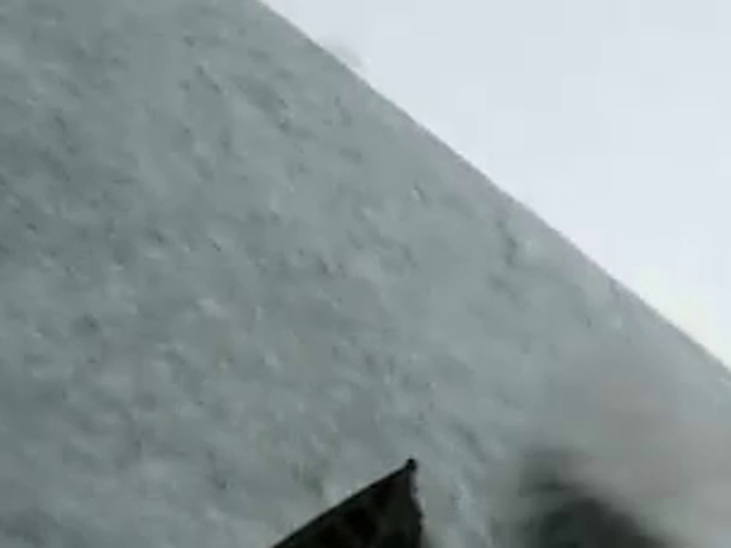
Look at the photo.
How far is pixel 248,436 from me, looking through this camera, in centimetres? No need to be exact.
It's about 26 centimetres away.
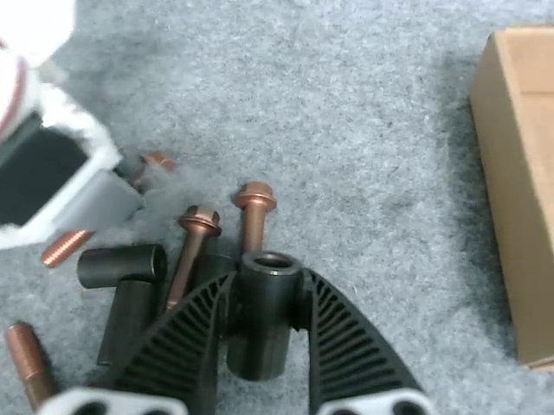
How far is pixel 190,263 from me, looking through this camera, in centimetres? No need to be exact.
It's about 17 centimetres away.
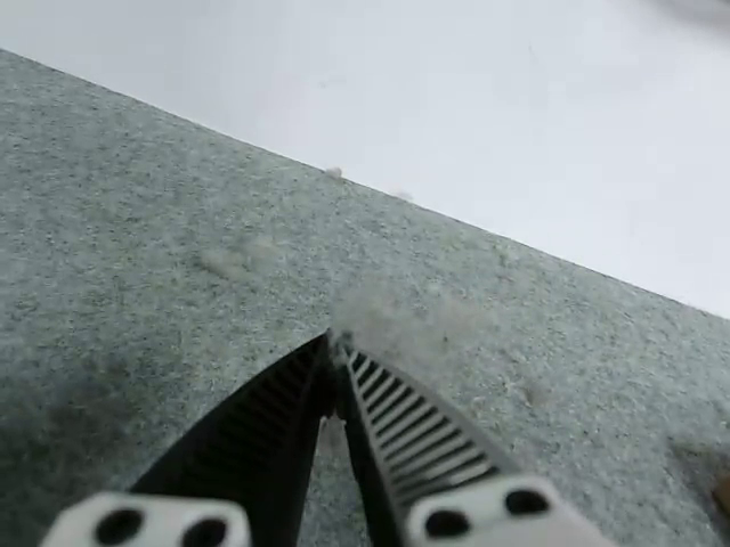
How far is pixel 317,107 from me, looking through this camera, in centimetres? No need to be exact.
It's about 40 centimetres away.
